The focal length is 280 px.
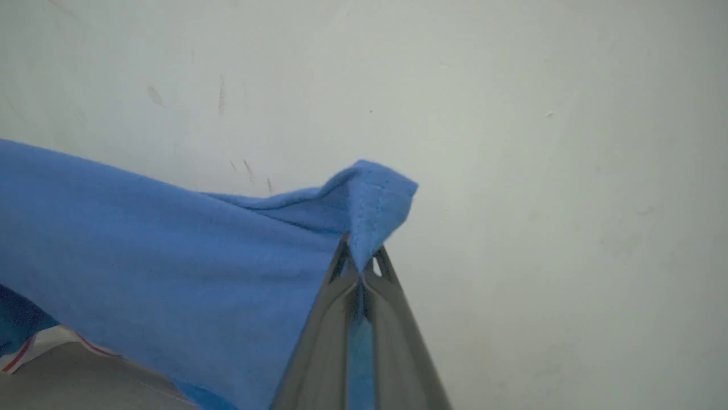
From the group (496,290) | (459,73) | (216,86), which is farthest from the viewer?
(496,290)

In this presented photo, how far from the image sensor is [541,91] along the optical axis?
0.16m

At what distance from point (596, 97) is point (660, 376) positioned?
0.28 meters

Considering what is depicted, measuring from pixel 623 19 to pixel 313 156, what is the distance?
19.5cm

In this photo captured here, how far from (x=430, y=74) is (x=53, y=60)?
30.0 centimetres

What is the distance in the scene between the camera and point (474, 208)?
201mm

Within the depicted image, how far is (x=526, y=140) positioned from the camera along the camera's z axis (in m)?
0.17

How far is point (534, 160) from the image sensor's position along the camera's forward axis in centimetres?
17.8

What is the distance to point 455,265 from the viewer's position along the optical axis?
0.23 metres

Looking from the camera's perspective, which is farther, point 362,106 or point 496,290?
point 496,290

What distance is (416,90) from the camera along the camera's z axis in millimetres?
173

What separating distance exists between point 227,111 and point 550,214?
0.791ft

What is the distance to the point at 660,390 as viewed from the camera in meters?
0.25

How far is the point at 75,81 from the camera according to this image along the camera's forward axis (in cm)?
21.9

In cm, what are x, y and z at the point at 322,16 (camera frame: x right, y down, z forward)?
(-2.4, -11.1, 16.5)

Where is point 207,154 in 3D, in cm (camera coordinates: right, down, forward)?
(-12.4, -4.0, 22.5)

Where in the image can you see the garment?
[171, 245]

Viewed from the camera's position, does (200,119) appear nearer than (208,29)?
No
